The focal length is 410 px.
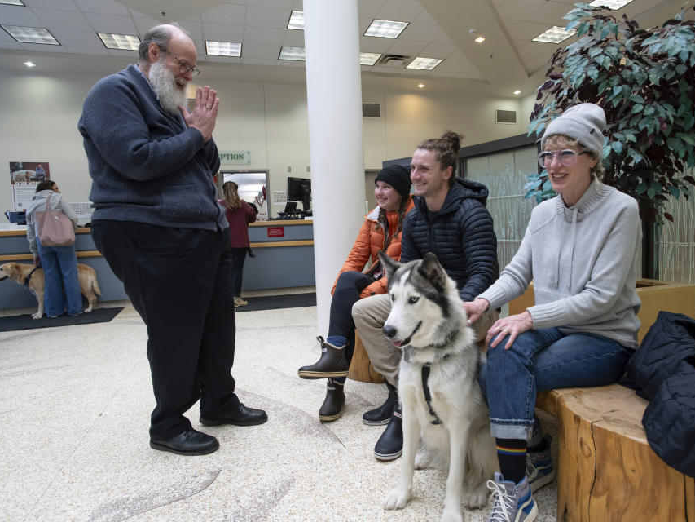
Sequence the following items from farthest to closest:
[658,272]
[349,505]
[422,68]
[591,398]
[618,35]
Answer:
1. [422,68]
2. [658,272]
3. [618,35]
4. [349,505]
5. [591,398]

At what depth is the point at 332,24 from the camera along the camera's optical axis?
9.87 feet

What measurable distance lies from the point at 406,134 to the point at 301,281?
555 cm

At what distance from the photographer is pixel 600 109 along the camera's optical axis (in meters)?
1.33

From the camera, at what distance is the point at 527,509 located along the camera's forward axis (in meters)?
1.23

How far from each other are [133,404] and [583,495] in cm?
242

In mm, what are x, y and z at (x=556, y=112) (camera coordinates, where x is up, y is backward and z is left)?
(795, -2133, -1120)

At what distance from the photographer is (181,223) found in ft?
5.88

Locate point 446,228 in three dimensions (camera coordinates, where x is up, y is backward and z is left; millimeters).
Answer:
(153, -1911, -469)

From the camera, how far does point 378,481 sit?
1.61 m

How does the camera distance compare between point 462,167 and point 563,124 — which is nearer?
point 563,124

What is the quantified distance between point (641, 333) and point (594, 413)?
3.87 ft

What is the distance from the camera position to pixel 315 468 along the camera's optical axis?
5.65 ft

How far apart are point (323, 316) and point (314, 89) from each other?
68.9 inches

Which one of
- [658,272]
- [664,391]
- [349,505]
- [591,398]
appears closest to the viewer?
[664,391]

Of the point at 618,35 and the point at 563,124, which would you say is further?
the point at 618,35

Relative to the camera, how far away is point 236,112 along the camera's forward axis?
29.8ft

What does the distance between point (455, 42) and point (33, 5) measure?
6514 millimetres

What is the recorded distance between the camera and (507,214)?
346cm

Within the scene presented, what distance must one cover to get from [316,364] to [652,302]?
1.72m

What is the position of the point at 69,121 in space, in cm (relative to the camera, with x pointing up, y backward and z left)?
(284, -847, 564)

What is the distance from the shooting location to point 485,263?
1767 mm

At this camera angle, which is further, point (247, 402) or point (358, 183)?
point (358, 183)
